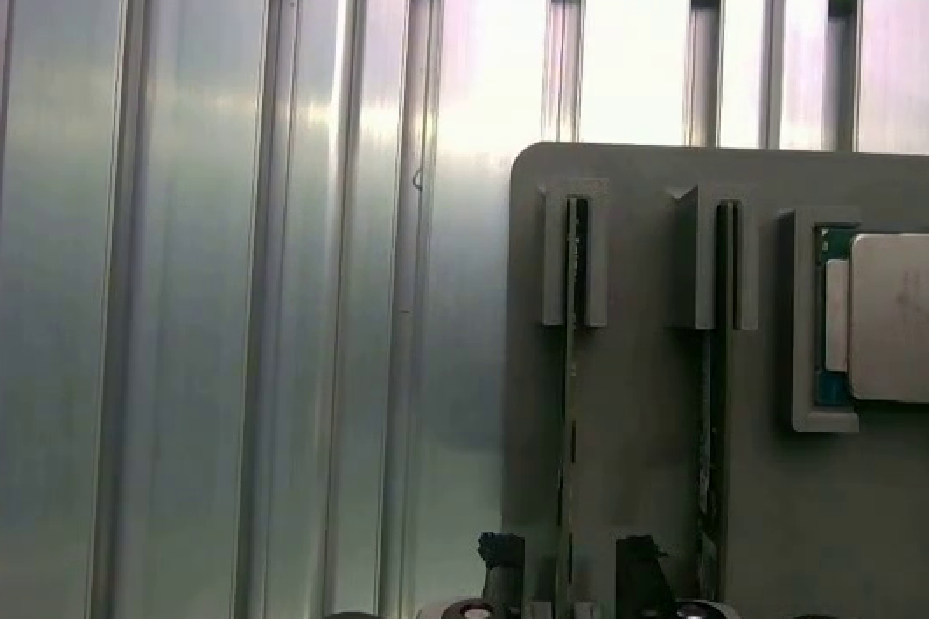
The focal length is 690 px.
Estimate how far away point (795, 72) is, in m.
0.196
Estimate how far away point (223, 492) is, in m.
0.190
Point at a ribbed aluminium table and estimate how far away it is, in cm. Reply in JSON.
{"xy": [242, 310], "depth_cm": 19.1}
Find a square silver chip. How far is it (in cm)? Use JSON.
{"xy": [922, 320], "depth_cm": 17.3}
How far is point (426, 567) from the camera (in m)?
0.189
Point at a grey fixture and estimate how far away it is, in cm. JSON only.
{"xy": [642, 452], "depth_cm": 18.4}
